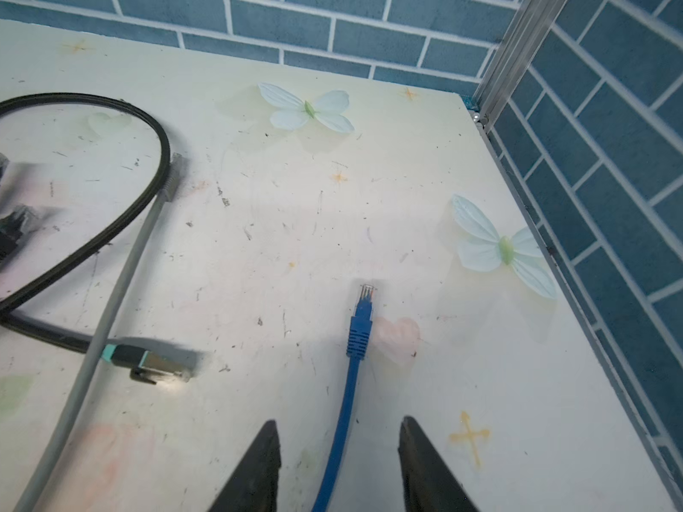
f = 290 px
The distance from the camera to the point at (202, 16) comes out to 35 cm.
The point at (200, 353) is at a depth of 16 cm.
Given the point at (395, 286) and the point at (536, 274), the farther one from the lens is the point at (536, 274).
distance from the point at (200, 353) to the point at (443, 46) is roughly 44 cm
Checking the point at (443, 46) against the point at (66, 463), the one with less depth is the point at (66, 463).
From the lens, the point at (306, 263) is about 21 cm away.
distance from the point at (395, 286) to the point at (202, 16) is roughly 38 cm
